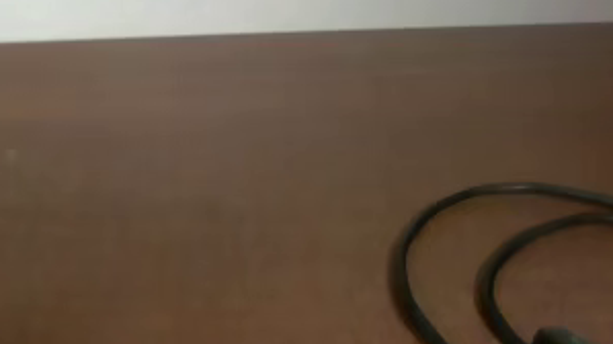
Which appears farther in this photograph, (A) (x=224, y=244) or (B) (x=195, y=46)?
(B) (x=195, y=46)

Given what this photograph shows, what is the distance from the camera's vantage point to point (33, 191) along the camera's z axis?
15.89 inches

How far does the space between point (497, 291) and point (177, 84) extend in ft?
0.964

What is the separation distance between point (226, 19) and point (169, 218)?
0.275 metres

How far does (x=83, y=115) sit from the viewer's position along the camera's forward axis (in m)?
0.484

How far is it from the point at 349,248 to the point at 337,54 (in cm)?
25.4

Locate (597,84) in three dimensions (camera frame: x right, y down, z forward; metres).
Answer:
(0.221, -0.068, 0.547)

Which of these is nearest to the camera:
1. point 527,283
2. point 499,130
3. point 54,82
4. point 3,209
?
point 527,283

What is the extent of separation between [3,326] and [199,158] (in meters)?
0.173

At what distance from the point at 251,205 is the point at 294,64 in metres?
0.197

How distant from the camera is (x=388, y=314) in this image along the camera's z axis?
33.7 centimetres

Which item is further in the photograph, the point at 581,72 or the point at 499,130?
the point at 581,72

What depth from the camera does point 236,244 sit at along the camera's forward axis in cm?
37.4

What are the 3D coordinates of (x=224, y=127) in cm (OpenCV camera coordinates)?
(-6.0, -3.2, 47.7)

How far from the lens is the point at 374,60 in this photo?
0.574 meters

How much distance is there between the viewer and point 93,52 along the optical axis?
57.9cm

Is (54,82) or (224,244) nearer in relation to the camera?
(224,244)

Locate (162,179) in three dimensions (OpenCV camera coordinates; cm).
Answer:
(-9.2, 0.5, 42.0)

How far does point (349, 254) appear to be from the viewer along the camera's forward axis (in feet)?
1.216

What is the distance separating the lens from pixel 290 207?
402 mm

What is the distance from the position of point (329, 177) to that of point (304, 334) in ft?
0.429

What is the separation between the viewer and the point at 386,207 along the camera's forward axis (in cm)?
40.7

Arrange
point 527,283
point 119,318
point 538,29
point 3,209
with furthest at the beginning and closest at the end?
point 538,29, point 3,209, point 527,283, point 119,318
